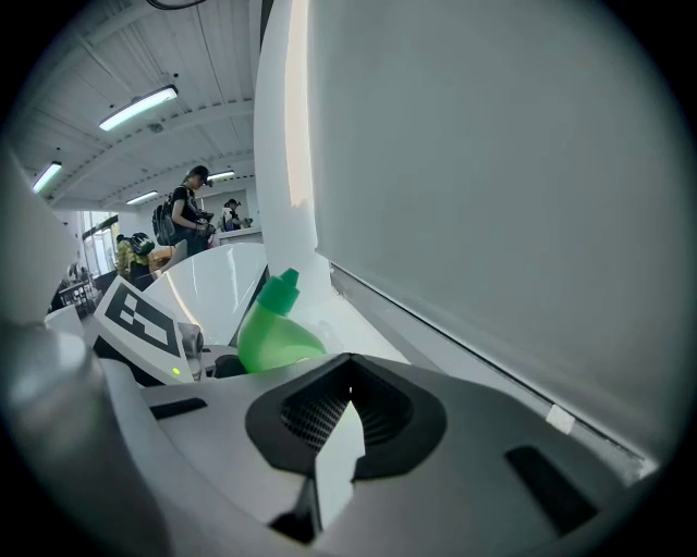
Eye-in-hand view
Distance of pixel x=353, y=285 from camera < 110 cm? Answer yes or no. -> yes
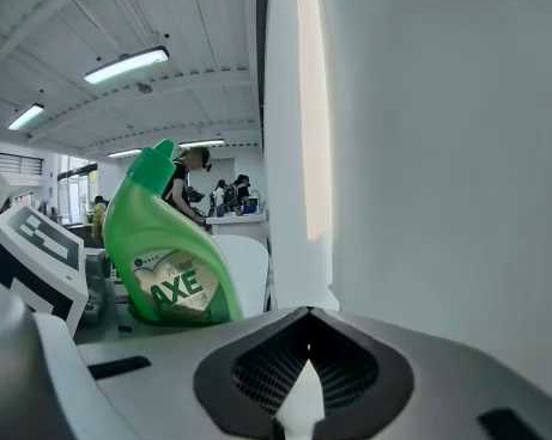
Distance of the pale label near x=176, y=285 from camera < 8 cm? Answer yes or no. -> no
